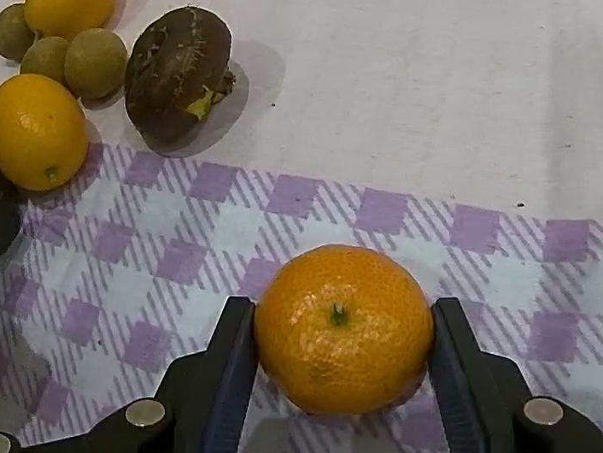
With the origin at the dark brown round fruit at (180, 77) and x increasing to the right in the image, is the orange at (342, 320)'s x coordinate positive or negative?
positive
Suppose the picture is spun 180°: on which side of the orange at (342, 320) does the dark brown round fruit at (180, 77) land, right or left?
right
